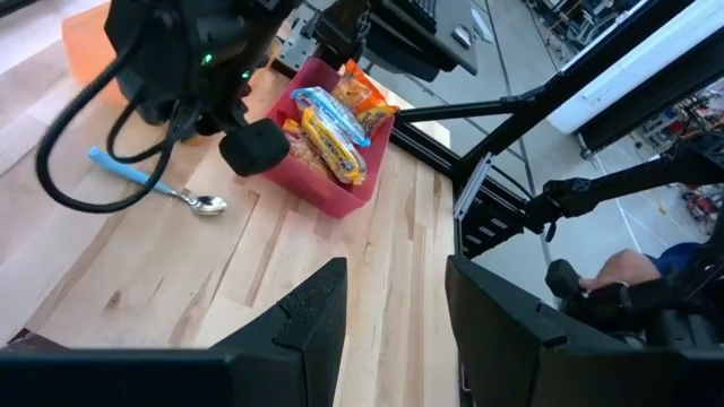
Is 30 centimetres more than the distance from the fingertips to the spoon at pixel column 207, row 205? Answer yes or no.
No.
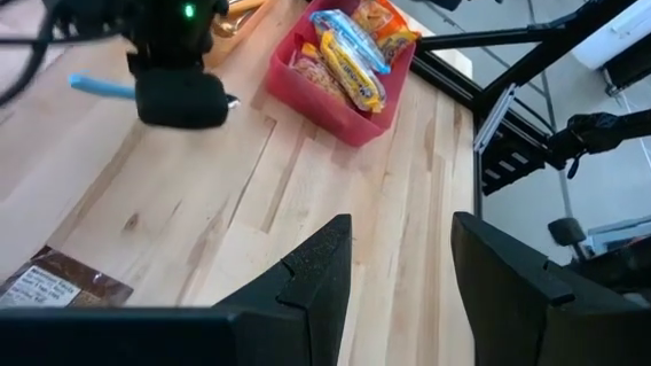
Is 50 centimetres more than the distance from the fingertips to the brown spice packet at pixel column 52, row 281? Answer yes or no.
Yes.
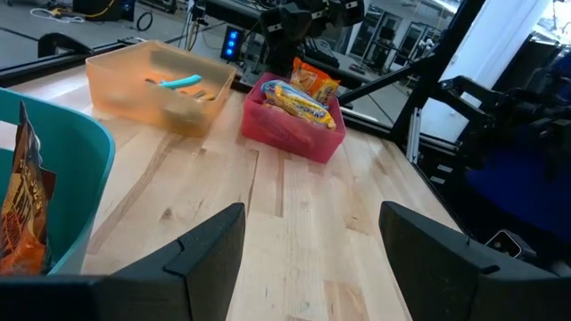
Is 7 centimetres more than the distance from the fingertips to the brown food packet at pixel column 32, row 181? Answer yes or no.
No.
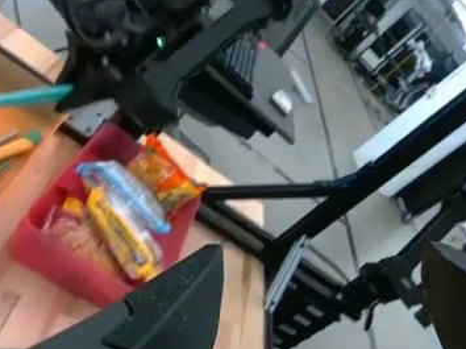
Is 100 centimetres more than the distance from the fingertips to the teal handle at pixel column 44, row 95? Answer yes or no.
Yes.
